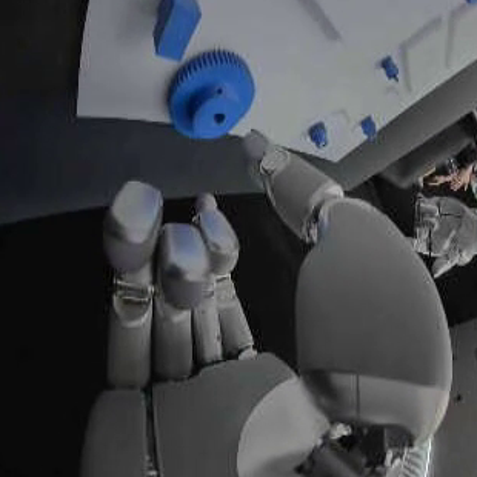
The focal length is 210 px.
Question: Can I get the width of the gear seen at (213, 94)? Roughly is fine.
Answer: 6cm

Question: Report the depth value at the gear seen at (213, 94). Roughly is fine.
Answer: 12cm

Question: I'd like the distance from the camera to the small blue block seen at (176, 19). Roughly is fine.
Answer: 6cm

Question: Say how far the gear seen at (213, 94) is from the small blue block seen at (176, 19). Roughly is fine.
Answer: 6cm

